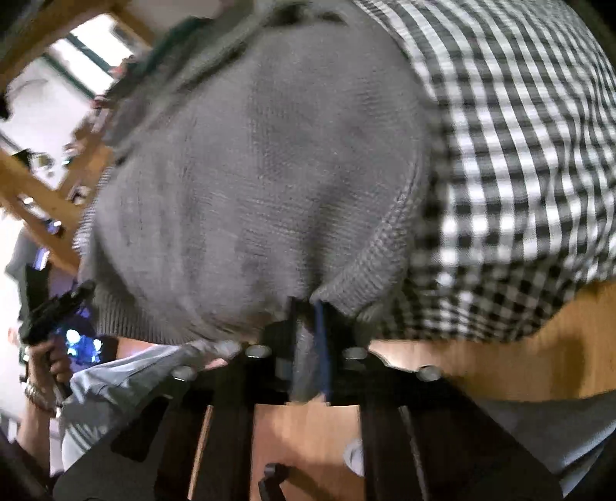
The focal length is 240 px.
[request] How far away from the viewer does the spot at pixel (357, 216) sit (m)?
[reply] 0.107m
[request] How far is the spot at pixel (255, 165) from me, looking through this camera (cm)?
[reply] 12.1cm
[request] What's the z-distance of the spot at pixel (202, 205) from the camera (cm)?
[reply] 14.1cm
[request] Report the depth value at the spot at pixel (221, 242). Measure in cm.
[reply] 13.6cm
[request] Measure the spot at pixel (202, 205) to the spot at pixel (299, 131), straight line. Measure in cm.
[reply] 7.7cm
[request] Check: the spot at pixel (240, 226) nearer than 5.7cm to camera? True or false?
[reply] false
